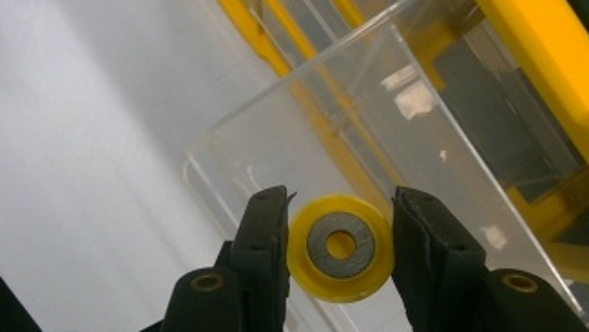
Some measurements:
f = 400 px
Determine the physical width of the yellow disc. [cm]
Answer:
about 2.3 cm
Compute the depth of the yellow disc in camera coordinates. [cm]
Answer:
about 8.7 cm
